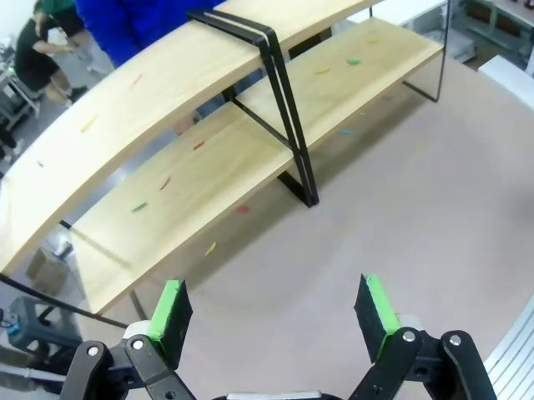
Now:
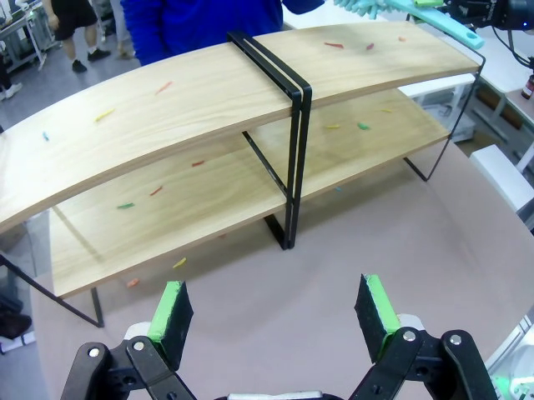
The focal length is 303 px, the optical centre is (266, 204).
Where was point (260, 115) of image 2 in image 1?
[231, 71]
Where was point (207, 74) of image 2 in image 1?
[174, 54]
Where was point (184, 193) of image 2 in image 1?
[192, 177]
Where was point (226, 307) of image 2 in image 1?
[266, 279]
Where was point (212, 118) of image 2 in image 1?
[185, 90]
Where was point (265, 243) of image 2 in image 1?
[290, 205]
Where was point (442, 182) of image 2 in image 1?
[453, 100]
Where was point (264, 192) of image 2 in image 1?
[268, 152]
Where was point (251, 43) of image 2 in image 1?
[211, 14]
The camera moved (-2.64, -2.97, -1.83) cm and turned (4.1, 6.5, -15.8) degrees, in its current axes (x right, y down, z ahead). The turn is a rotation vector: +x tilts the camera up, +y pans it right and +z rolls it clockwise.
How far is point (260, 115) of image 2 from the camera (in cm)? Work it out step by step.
In image 1: (231, 71)
Lens distortion: too large to triangulate
Estimated depth ≈ 31.0 cm
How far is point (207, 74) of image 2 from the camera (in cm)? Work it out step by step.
In image 1: (174, 54)
Lens distortion: too large to triangulate
Estimated depth ≈ 36.0 cm
